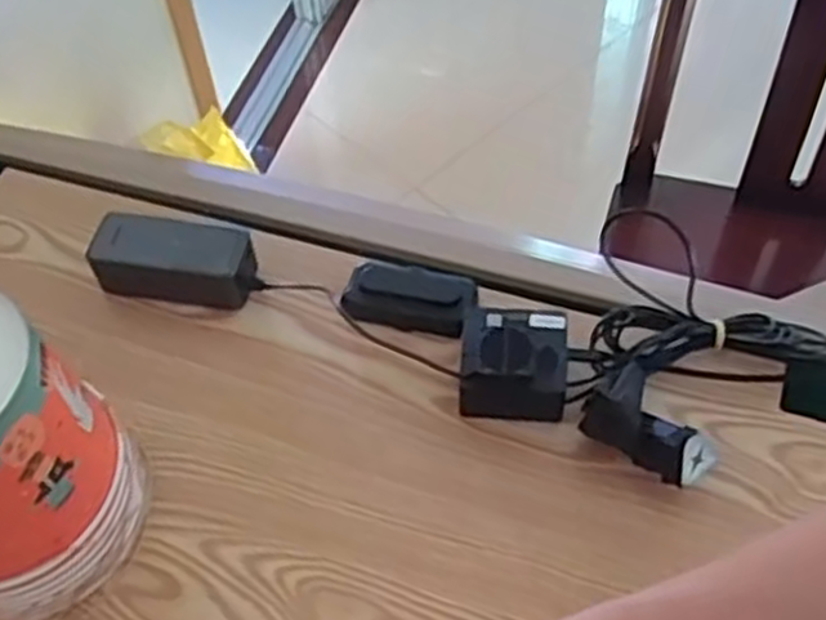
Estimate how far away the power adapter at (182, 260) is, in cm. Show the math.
Edge pixels: (85, 251), (257, 276)
Physical size ~ 14.7 cm
Size in pixels = sqrt((257 - 85)**2 + (276 - 251)**2) = 174 px
Focal length ~ 950 px
Distance from the camera = focal length * physical size / size in pixels = 950 * 14.7 / 174 = 80.3 cm
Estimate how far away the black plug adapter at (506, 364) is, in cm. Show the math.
Edge pixels: (512, 309), (512, 420)
Physical size ~ 8.3 cm
Size in pixels = 420 - 309 = 111 px
Distance from the camera = focal length * physical size / size in pixels = 950 * 8.3 / 111 = 71.0 cm
